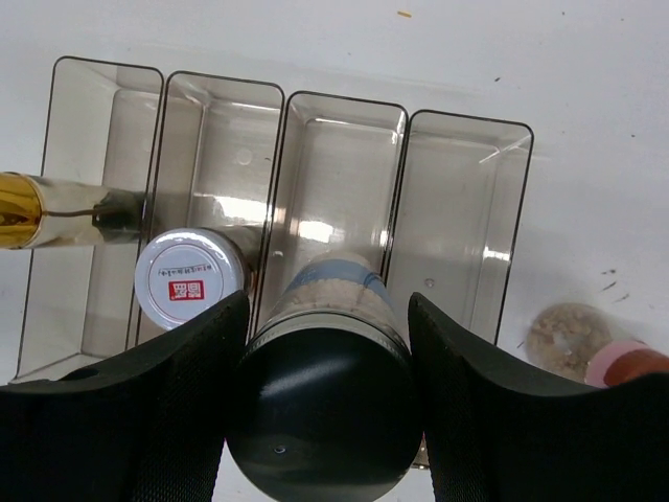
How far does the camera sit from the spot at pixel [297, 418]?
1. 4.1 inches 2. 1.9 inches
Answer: 1.
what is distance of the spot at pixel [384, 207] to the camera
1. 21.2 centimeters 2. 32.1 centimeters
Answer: 2.
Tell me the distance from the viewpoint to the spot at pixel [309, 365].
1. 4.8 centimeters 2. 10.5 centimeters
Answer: 2.
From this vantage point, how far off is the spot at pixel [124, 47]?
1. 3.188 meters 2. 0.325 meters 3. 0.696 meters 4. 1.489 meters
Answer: 2.
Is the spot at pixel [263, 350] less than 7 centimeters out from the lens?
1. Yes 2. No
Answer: 2.
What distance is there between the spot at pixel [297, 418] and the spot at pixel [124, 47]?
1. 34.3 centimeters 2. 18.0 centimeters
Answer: 1.
